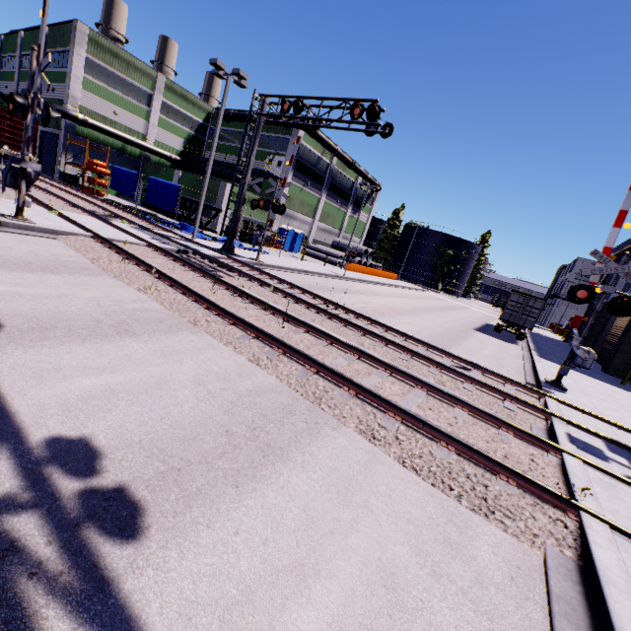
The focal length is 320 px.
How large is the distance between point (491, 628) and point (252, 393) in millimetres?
3829

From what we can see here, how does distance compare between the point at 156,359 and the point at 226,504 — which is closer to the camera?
the point at 226,504

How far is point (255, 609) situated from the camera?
2.34 m

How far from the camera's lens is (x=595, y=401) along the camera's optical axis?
11516 millimetres

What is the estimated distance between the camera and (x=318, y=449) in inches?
172

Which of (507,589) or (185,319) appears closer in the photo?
(507,589)

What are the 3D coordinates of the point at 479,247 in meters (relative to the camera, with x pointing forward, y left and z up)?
(71.50, -37.20, 15.31)

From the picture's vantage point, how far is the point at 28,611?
6.41ft

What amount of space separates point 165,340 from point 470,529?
567 cm

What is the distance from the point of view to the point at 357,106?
44.7 feet

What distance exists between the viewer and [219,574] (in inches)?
97.9

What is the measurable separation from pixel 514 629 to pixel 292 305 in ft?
33.0

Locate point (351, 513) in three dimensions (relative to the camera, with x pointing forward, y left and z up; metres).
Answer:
(3.47, -0.40, -2.18)

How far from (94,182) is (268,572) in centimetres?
3579

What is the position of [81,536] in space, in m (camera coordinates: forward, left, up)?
(2.44, 1.81, -1.71)

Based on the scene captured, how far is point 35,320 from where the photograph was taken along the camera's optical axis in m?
5.26

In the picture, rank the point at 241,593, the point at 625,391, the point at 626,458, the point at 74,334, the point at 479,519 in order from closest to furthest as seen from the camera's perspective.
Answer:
the point at 241,593, the point at 479,519, the point at 74,334, the point at 626,458, the point at 625,391

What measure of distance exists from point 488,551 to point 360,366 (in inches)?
179

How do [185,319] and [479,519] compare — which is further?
[185,319]

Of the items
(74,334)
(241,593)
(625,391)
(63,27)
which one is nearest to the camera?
(241,593)

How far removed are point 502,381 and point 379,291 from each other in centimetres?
1875

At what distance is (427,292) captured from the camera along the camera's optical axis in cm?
5438

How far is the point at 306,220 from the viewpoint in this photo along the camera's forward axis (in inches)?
1710
